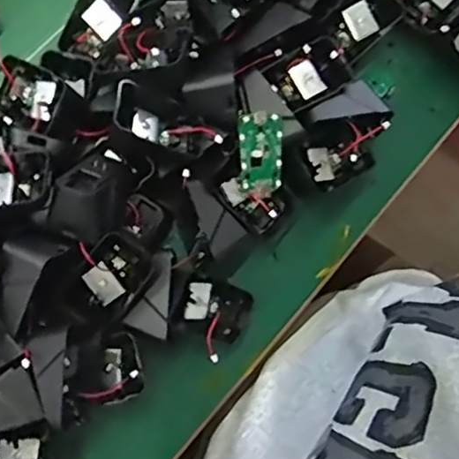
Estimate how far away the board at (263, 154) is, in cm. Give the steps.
Edges: (262, 111), (259, 197)
Real size ≈ 6.4 cm
Size in pixels = √((262 - 259)² + (197 - 111)²) = 86 px
Focal length ≈ 590 px
Distance = focal length × real size / size in pixels = 590 × 6.4 / 86 = 43.9 cm
